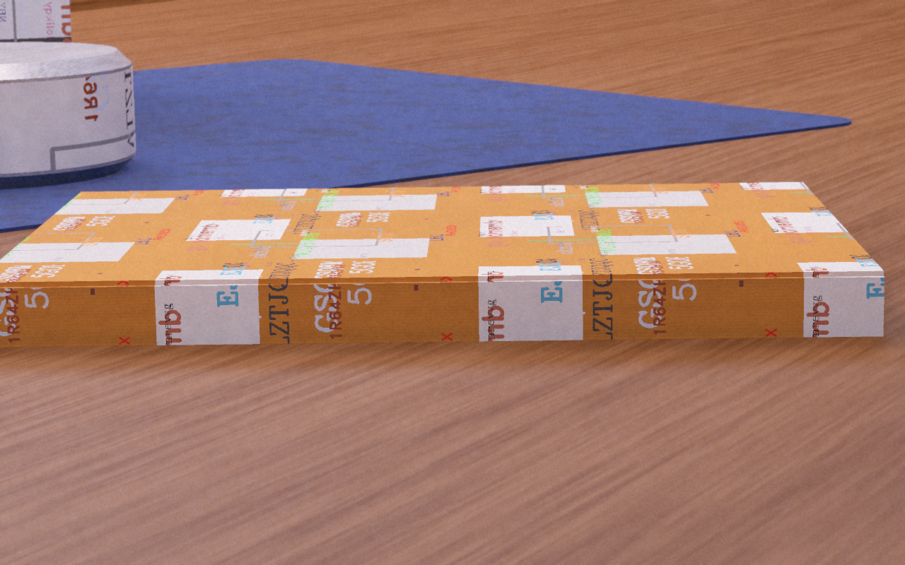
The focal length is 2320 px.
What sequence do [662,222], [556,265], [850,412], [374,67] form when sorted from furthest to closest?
1. [374,67]
2. [662,222]
3. [556,265]
4. [850,412]

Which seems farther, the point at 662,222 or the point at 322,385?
the point at 662,222

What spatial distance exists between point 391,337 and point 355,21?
0.836 meters

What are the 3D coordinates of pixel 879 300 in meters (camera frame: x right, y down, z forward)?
(0.081, 0.003, 0.442)

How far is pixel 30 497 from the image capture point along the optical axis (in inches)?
13.50

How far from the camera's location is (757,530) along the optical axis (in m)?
0.321

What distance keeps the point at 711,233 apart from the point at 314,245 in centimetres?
8.3

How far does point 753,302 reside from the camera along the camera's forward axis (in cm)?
44.3

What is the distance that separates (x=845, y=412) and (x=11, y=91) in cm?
32.5

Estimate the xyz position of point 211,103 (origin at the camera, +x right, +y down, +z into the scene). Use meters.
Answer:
(-0.089, -0.066, 0.860)

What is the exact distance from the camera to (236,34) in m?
1.188

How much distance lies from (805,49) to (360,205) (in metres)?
0.555

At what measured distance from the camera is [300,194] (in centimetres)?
55.2

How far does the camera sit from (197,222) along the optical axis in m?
0.514

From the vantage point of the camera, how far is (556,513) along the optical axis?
1.083 ft

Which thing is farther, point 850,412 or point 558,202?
point 558,202

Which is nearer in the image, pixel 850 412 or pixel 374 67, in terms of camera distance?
pixel 850 412

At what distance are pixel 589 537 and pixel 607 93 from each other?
1.852ft

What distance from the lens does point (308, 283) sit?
1.459 ft

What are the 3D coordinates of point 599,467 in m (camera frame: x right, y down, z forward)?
(0.022, 0.028, 0.354)

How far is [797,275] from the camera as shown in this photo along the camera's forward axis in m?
0.443

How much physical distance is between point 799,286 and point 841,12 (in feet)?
2.815

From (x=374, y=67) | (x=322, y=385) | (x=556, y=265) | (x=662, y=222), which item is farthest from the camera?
(x=374, y=67)
